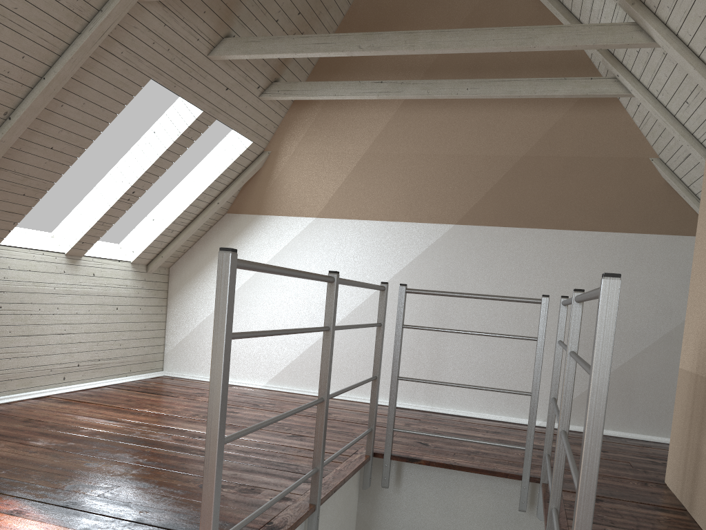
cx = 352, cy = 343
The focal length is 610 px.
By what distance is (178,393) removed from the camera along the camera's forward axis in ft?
13.4

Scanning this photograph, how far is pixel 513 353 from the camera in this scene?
160 inches

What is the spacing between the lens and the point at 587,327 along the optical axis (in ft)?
12.9

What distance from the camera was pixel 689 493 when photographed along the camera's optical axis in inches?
96.4

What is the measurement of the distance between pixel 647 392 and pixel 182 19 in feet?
11.0

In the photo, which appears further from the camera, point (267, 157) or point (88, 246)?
point (267, 157)

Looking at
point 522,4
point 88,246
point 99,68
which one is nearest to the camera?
point 99,68

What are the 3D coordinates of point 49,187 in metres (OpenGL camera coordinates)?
(-1.55, 0.80, -3.09)

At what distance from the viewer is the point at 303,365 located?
4490 mm

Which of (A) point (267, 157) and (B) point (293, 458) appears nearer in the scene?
(B) point (293, 458)

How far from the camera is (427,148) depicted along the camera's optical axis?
3.85 m

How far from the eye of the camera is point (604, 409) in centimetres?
114

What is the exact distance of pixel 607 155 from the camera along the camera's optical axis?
11.7ft

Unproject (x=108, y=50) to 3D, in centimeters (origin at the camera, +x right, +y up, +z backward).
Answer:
(-105, 126, -261)

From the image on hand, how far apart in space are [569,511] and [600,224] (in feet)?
7.23

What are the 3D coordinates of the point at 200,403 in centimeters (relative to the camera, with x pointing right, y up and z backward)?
(-96, -37, -381)

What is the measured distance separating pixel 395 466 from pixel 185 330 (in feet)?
7.42

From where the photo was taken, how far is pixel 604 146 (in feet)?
11.6

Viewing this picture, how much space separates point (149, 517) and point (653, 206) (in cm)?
334

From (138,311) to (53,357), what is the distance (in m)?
0.85

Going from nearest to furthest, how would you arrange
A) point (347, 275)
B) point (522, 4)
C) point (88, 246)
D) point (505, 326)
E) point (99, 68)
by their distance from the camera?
point (99, 68) → point (522, 4) → point (88, 246) → point (505, 326) → point (347, 275)

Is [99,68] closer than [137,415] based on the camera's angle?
Yes

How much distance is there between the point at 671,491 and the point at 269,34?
2992mm
